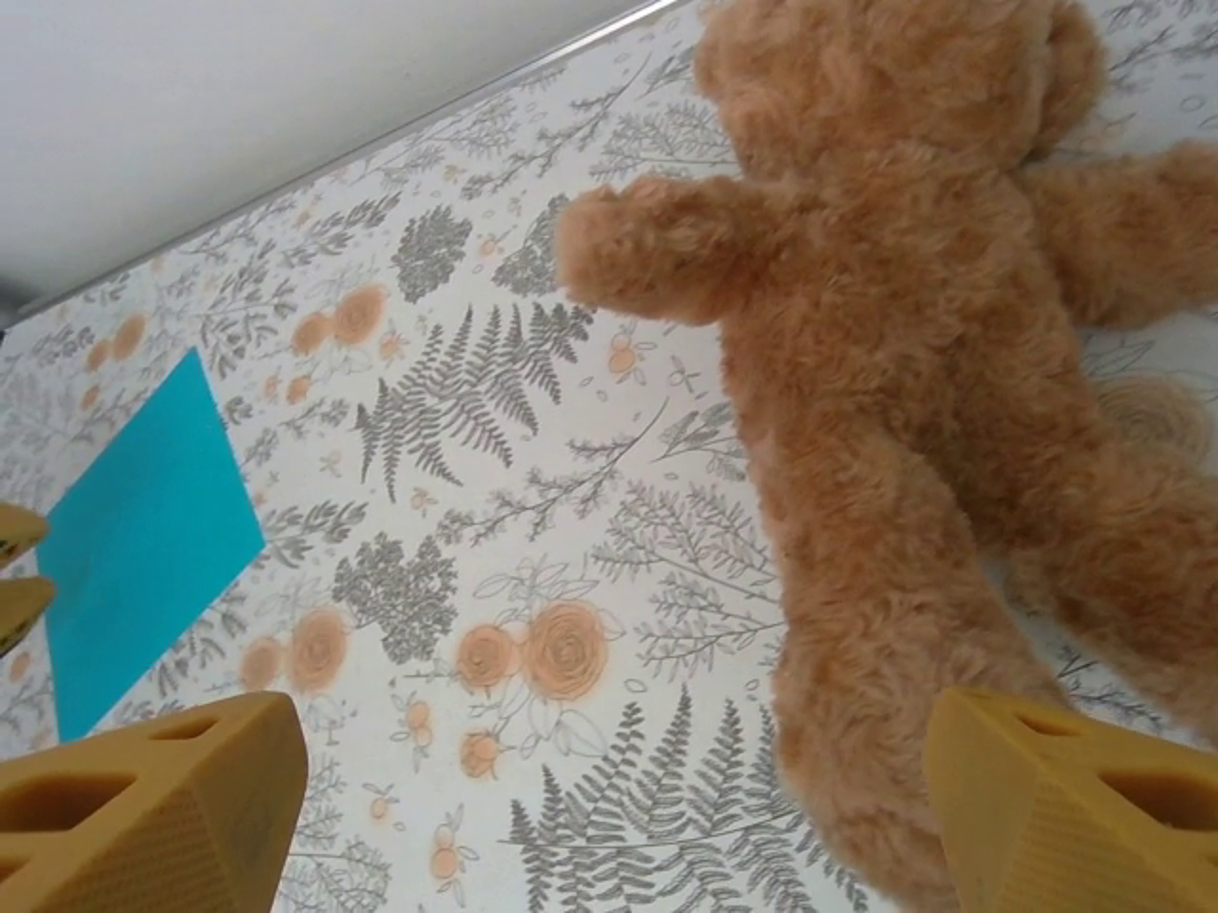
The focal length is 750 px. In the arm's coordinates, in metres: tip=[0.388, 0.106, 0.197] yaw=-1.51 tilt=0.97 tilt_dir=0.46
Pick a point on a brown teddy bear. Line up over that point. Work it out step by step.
Brown teddy bear: at (914, 381)
Where the gripper would land: (795, 743)
Error right in the image ≈ 0.032 m
Error up in the image ≈ 0.087 m
Image right, in the arm's axes = (cos(yaw), sin(yaw)) = (cos(-1.51), sin(-1.51)) = (0.061, -0.998)
Image up, in the arm's axes = (-sin(yaw), cos(yaw)) = (0.998, 0.061)
Move = error right × image right + error up × image up = 0.032 × (0.061, -0.998) + 0.087 × (0.998, 0.061) = (0.089, -0.027) m
New position = tip + move = (0.388, 0.106) + (0.089, -0.027) = (0.477, 0.079) m
Length of the move = √(0.089² + (-0.027)²) = 0.093 m
Lined up before the move (within 0.02 m)? 0.093 ≥ 0.02, so no
